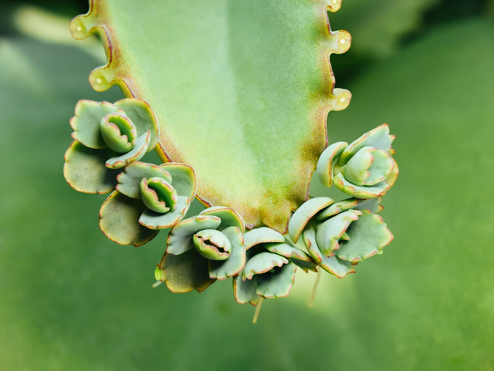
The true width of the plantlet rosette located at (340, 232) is 12 mm.
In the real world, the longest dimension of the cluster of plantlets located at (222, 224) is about 38 mm.
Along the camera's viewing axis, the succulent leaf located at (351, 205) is 79 mm out.
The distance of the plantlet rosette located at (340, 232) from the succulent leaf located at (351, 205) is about 5 mm.
